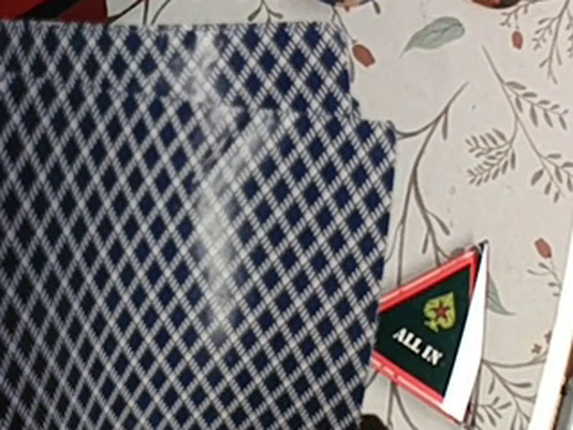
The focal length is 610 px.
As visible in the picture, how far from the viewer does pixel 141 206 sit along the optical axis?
6.5 cm

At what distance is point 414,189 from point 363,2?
78mm

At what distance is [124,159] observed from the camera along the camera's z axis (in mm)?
63

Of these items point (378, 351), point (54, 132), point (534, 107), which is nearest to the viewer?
point (54, 132)

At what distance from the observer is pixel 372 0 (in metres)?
0.239

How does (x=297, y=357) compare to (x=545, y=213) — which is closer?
(x=297, y=357)

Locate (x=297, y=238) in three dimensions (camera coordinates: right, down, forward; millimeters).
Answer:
(1, 3, 72)

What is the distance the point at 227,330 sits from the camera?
72mm

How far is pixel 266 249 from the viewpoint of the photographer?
7.1 cm

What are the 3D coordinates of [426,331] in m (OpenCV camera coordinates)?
(0.050, 0.042, 0.213)

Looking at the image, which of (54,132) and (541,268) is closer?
(54,132)

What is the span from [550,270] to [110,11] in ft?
0.662

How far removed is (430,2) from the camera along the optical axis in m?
0.241

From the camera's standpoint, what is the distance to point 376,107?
0.758ft

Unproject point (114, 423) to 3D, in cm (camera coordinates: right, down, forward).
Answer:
(-2.0, 2.5, 6.8)

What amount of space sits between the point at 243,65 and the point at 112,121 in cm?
1.7

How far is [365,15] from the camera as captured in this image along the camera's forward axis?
0.780 feet

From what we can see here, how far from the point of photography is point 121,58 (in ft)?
0.203

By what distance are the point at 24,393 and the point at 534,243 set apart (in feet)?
0.675

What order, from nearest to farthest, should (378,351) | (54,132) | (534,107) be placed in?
(54,132)
(378,351)
(534,107)

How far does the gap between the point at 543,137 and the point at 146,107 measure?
0.687 feet

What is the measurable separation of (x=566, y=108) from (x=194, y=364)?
218 mm

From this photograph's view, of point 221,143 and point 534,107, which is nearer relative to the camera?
point 221,143
